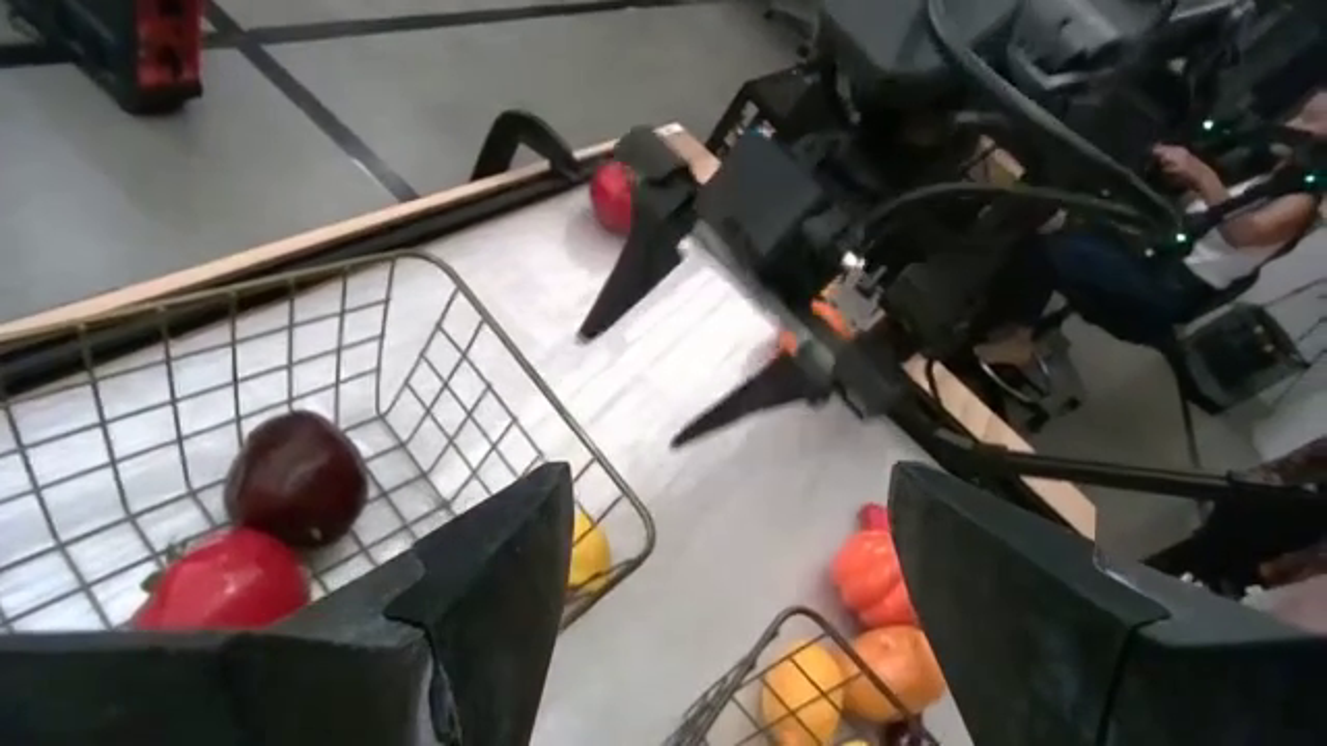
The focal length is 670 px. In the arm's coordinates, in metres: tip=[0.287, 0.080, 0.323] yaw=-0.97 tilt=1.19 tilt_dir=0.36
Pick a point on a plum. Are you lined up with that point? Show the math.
Plum: at (295, 473)
Going straight down, the gripper lands: below the picture
Gap right in the picture ~ -0.081 m
Gap up in the picture ~ 0.140 m
Picture right, in the arm's axes = (cos(yaw), sin(yaw)) = (cos(-0.97), sin(-0.97)) = (0.565, -0.825)
Picture up, in the arm's axes = (-sin(yaw), cos(yaw)) = (0.825, 0.565)
Move = gap right * picture right + gap up * picture up = -0.081 * (0.565, -0.825) + 0.140 * (0.825, 0.565) = (0.070, 0.146) m
New position = tip + move = (0.287, 0.080) + (0.070, 0.146) = (0.357, 0.226) m
Distance to move = sqrt(0.070**2 + 0.146**2) = 0.162 m
Lined up (within 0.02 m)? 0.162 >= 0.02, so no
